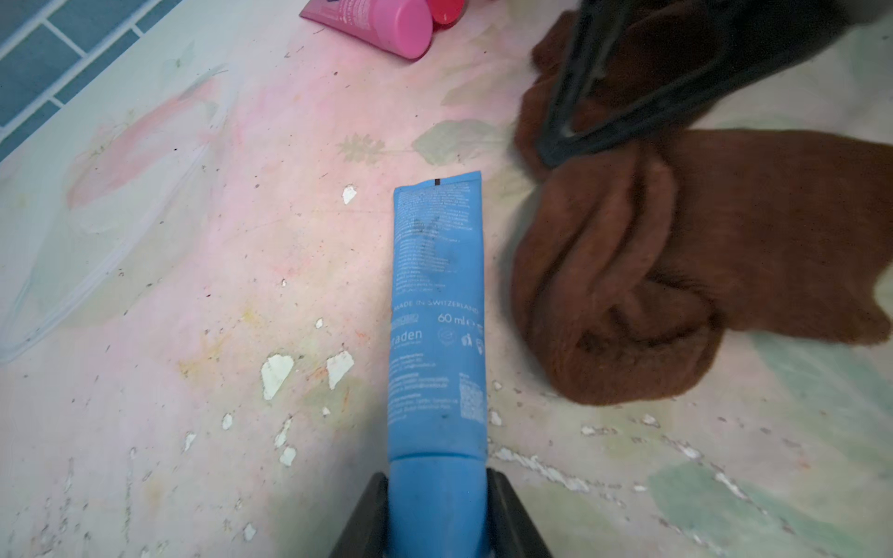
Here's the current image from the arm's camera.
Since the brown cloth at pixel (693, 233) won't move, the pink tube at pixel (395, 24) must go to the right in the image to meet it.
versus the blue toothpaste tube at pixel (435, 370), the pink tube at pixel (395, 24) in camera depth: farther
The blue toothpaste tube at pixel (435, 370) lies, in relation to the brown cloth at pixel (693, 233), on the left side of it in the image.
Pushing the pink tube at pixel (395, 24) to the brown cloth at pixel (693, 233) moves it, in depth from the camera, closer
